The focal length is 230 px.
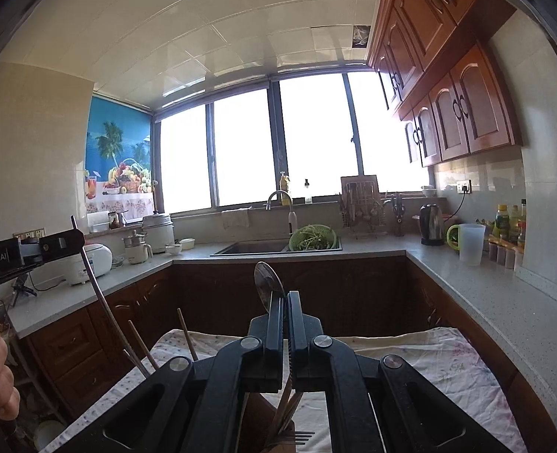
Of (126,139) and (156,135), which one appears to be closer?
(126,139)

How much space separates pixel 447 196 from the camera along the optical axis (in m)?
1.417

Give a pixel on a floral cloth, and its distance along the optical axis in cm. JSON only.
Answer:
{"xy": [425, 354], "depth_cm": 36.1}

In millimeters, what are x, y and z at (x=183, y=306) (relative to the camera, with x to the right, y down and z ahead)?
(-670, 553, 1430)

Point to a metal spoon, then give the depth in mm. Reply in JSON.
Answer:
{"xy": [267, 284], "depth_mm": 126}

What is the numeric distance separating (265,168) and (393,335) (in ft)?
5.368

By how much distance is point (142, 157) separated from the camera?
196.2 cm

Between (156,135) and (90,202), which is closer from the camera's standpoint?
(90,202)

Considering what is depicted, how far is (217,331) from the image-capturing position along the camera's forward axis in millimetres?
1392

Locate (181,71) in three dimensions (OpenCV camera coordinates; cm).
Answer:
(-82.9, -132.9, 148.8)

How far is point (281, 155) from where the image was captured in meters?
1.896

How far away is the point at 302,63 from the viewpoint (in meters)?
1.645

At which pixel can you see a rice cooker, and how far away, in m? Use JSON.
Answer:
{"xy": [92, 260], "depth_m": 0.951}

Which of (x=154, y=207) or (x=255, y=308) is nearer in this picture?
(x=255, y=308)

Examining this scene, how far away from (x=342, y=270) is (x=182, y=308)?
1.103 m

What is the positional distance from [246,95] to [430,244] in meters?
1.981

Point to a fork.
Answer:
(297, 436)

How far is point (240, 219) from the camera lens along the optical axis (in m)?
1.829

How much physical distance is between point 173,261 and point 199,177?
40.03 inches

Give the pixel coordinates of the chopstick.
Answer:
(99,299)

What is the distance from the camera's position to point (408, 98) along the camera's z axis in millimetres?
1081

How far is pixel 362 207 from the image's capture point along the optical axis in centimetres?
144.3
